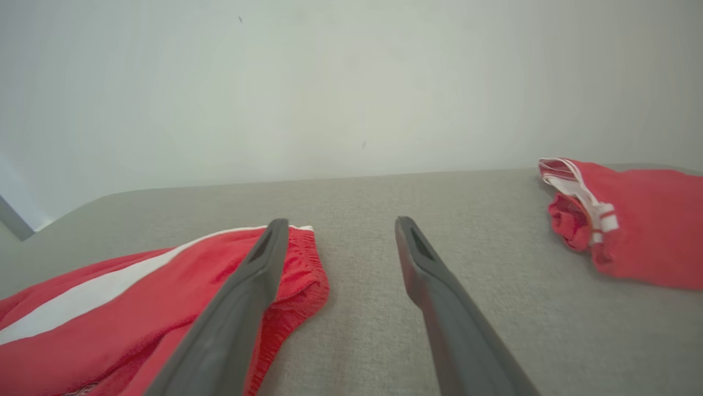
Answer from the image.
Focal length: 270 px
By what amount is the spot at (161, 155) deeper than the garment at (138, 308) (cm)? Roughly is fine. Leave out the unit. 47
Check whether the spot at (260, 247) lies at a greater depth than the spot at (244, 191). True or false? false
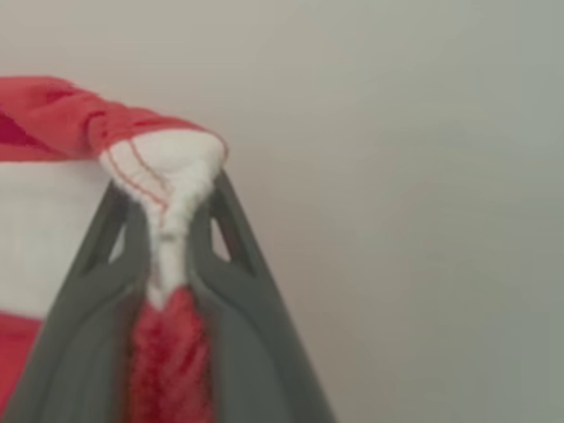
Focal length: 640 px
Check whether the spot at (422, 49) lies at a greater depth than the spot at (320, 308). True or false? false
